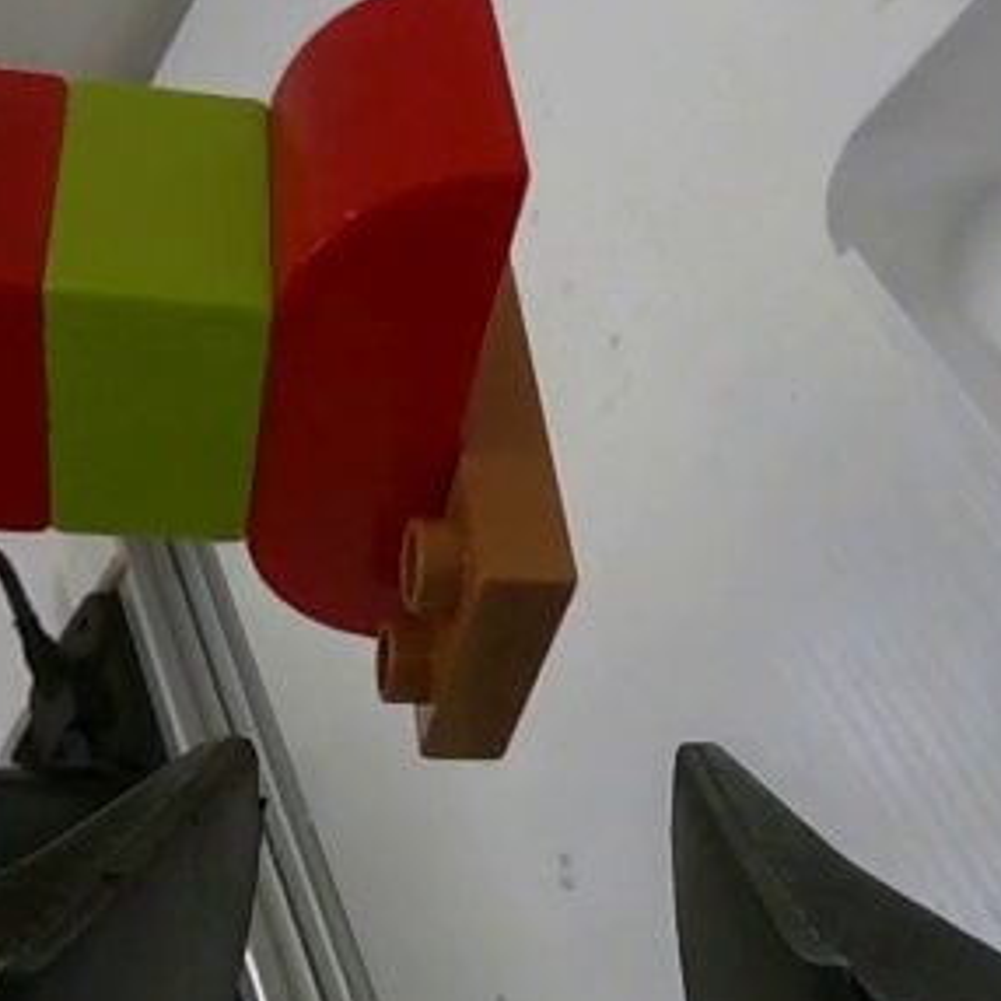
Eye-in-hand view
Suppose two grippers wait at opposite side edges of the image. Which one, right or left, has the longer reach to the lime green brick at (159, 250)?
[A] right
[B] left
[A]
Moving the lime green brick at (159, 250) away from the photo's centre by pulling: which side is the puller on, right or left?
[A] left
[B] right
[A]
